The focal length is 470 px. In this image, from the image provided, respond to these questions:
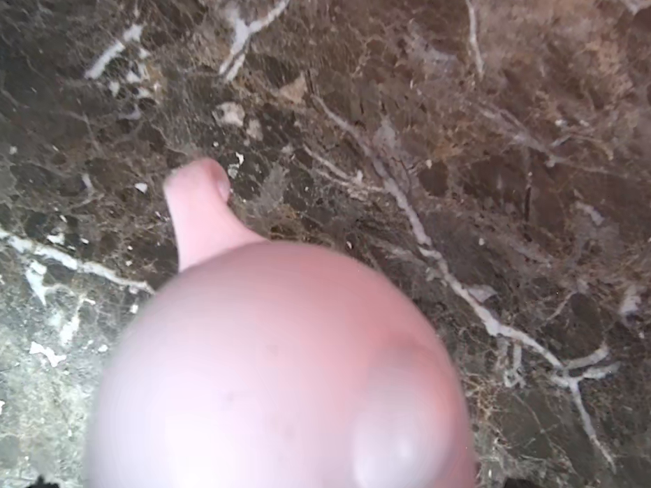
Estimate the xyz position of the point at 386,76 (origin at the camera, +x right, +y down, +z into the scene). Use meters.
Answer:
(0.030, -0.082, 0.253)

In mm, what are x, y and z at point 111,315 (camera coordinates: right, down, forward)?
(-112, 35, 232)

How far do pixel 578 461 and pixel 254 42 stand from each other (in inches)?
10.25

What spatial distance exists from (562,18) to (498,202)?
0.098m

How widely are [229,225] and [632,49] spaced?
250 millimetres

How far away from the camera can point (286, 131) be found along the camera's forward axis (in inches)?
9.68

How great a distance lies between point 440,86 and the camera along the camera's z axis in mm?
255

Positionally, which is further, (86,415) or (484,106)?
(484,106)

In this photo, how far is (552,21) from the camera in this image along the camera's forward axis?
10.37 inches

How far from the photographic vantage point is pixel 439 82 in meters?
0.255

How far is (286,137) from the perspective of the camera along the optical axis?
24.6 centimetres

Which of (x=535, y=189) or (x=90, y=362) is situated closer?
(x=90, y=362)

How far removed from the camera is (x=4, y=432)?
8.80 inches

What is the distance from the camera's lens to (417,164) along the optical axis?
0.827 feet

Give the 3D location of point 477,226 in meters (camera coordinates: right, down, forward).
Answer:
(0.076, -0.008, 0.254)

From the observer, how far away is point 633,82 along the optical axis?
0.874 ft

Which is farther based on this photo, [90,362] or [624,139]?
[624,139]

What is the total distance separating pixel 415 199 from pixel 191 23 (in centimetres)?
14.7

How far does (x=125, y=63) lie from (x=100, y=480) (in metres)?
0.216

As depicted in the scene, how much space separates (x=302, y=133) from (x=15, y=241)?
160 mm

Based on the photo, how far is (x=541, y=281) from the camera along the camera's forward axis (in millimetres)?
256
